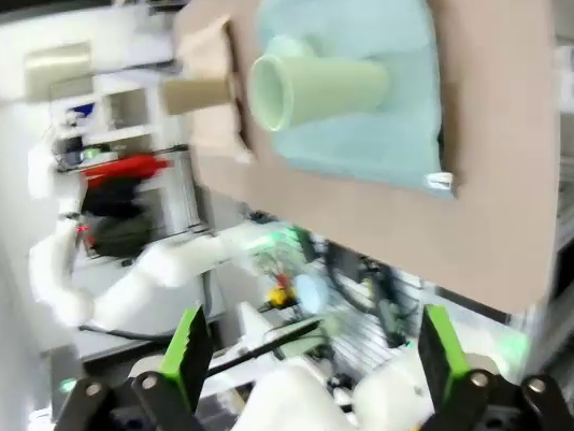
Query: For this image, determine the depth of the pale green cup seen at 318,88. In m, please. Answer in JSON.
Result: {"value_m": 0.413}
Query: Check: point 141,204 nearer than 3 metres to camera? Answer in JSON.
Result: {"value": false}
Query: I'm trying to figure out if point 97,46 or point 471,289 is closer to the camera. Which? Answer in JSON.
Result: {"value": "point 471,289"}
Query: Please tell me the depth of point 96,264 as seen from the camera. In m, please. Answer in JSON.
Result: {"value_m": 4.402}
Query: depth of point 232,379
In m, please. Answer in JSON.
Result: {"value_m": 1.177}
Query: Give me the difference in range between point 456,234 and point 529,3, the first being farther. In m, please. Answer in JSON.
Result: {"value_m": 0.170}
